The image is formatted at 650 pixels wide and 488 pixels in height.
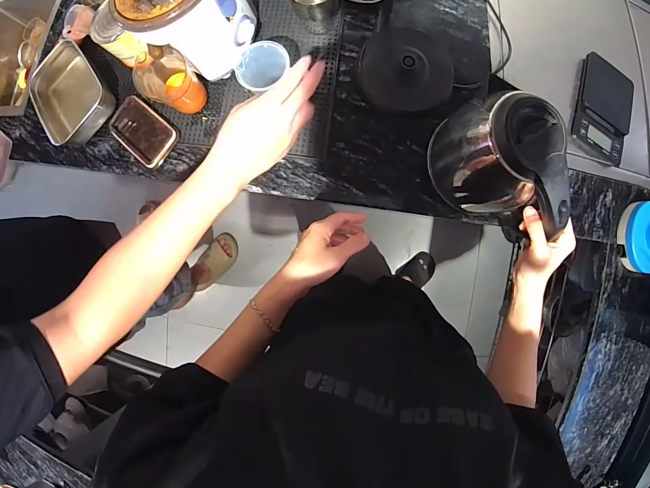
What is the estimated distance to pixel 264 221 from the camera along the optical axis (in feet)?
4.677

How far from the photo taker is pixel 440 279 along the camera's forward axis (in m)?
1.403

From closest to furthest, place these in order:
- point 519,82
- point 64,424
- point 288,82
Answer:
point 288,82 → point 519,82 → point 64,424

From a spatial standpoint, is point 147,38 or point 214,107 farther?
point 214,107

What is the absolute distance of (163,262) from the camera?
337 millimetres

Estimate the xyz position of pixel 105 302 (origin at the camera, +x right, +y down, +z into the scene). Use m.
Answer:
(-0.205, 0.060, 0.296)

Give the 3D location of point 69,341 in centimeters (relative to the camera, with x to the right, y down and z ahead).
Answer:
(-23.4, 9.7, 26.9)

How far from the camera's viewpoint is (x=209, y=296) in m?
1.467

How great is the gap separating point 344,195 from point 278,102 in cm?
21.8

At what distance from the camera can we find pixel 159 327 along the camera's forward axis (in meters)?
1.467

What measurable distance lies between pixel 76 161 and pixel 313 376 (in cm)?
61.9

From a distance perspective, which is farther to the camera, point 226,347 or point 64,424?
point 64,424

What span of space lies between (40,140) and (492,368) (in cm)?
92.5

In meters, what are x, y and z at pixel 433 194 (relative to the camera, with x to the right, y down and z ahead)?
(0.168, -0.074, 0.542)

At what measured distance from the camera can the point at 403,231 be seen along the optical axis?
1.400 metres

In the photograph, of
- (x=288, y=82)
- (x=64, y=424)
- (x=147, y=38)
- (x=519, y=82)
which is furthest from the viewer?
(x=64, y=424)

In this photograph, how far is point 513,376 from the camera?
1.278ft

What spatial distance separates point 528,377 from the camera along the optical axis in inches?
15.15

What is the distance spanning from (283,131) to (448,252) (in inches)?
44.73

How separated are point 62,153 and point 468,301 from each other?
144.3 cm

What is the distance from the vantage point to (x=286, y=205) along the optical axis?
4.579 feet

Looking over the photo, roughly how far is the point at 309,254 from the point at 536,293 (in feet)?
0.923
